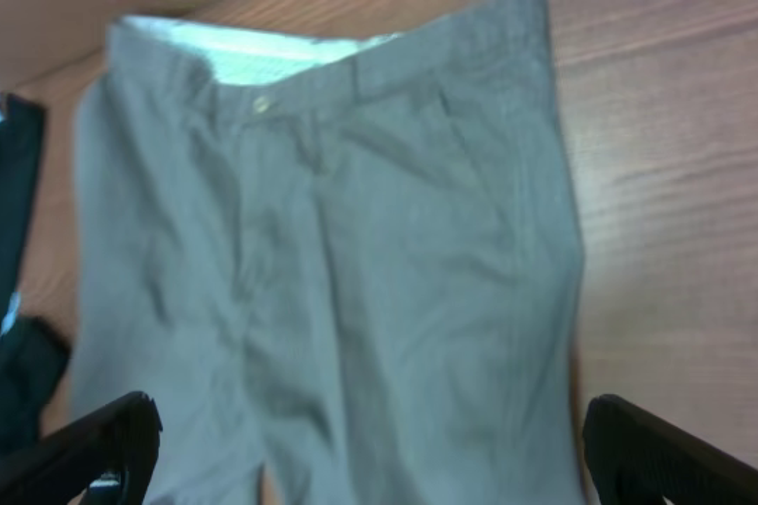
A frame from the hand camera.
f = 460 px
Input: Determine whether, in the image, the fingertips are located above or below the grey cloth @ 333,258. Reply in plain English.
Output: In the image, the fingertips are below the grey cloth @ 333,258.
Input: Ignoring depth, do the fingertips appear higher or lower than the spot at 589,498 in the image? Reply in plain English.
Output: In the image, the fingertips appear higher than the spot at 589,498.
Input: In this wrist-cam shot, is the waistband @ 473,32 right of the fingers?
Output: yes
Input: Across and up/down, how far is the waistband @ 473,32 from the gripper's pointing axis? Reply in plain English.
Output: In the end effector's frame, pointing the fingers straight at the waistband @ 473,32 calls for a shift of 8.2 cm to the right and 8.0 cm up.
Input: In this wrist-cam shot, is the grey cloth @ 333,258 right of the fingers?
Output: no
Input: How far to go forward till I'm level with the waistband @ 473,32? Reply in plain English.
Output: In the gripper's forward direction, the gap from the tips to the waistband @ 473,32 measures 33.9 cm.
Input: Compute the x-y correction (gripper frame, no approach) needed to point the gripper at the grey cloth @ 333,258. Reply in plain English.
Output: The in-plane displacement from the gripper axis to the grey cloth @ 333,258 amounts to 3.6 cm to the left and 10.7 cm down.
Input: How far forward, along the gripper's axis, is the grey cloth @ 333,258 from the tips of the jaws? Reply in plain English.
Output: The remaining forward travel before the fingers are even with the grey cloth @ 333,258 is 30.0 cm.
